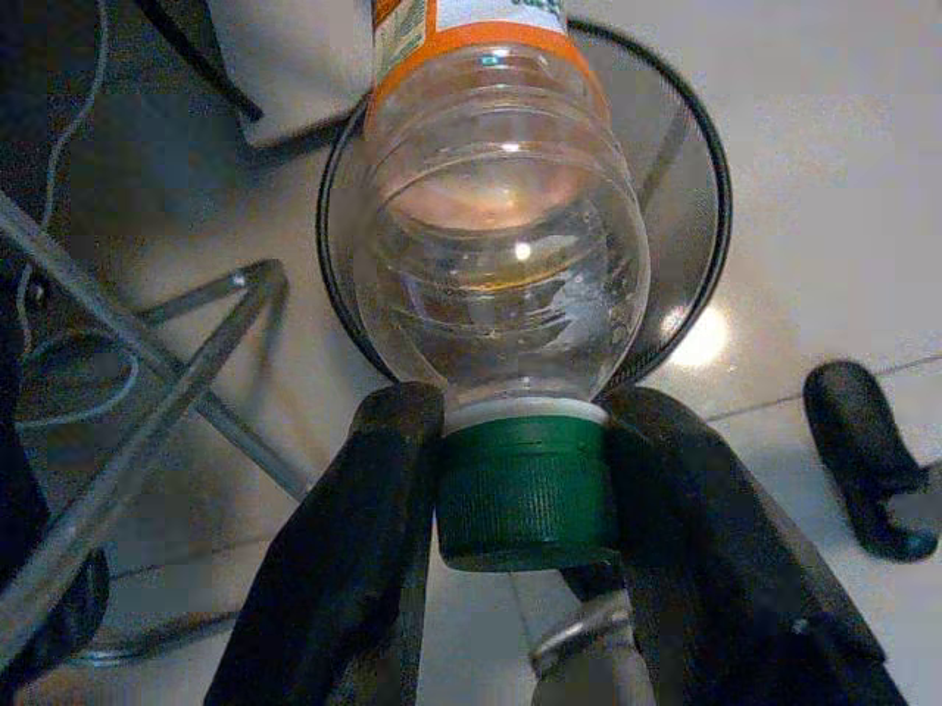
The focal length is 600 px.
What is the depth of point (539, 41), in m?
0.13
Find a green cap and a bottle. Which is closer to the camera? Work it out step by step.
Green cap: at (524, 491), depth ~ 8.0 cm
Bottle: at (502, 265), depth ~ 11.3 cm
Compare the depths: 8.0 < 11.3
Closer: green cap
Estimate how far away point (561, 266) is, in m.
0.11
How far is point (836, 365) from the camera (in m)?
0.58
